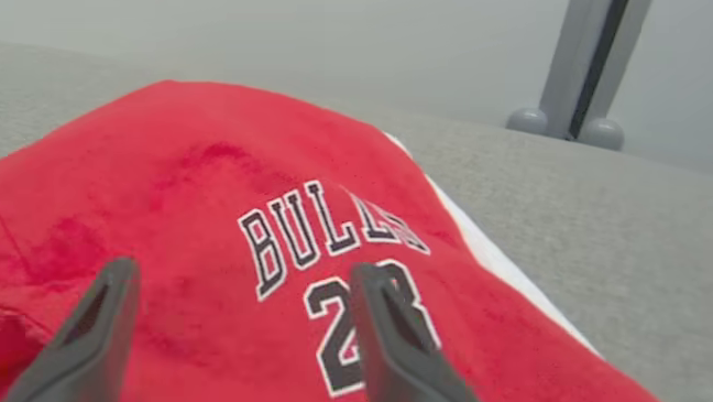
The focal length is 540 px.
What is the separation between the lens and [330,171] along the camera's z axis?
19.3 centimetres

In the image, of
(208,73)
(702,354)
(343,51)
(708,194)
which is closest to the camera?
(702,354)

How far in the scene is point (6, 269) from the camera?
156mm

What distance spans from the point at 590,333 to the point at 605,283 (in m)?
0.03

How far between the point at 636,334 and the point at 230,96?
0.16 m

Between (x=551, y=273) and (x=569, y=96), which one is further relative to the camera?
(x=569, y=96)

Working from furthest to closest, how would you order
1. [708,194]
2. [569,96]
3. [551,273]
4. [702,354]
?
[569,96] > [708,194] > [551,273] > [702,354]

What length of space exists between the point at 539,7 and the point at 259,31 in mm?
311

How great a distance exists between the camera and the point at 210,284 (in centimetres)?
15.2

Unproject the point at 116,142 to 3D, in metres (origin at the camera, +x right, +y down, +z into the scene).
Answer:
(-0.082, -0.021, 0.176)

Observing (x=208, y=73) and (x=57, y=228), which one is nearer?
(x=57, y=228)

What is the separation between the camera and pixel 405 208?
195 millimetres

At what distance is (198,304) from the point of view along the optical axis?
150mm

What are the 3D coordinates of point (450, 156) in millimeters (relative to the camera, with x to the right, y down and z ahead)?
(47, -22, 295)

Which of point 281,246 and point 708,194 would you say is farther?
point 708,194

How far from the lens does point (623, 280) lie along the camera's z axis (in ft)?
0.72

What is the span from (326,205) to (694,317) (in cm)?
13.8

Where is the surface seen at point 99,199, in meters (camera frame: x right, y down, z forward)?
(-0.084, -0.001, 0.167)

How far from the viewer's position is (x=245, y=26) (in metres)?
0.68

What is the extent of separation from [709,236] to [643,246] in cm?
3.4

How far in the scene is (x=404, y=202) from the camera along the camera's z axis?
19.6cm

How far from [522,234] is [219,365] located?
14.4cm

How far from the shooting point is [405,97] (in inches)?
25.32
